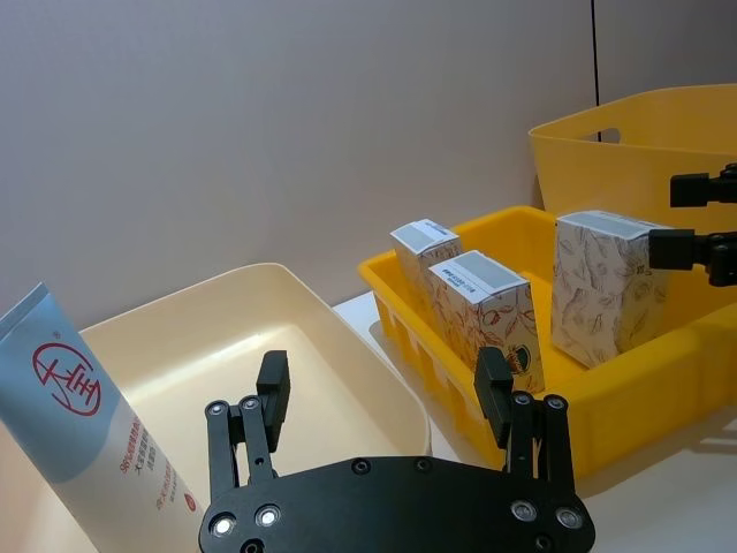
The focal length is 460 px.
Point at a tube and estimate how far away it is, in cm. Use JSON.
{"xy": [69, 404], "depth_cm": 19.0}
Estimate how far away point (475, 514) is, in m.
0.111
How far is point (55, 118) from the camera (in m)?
0.368
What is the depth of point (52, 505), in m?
0.327
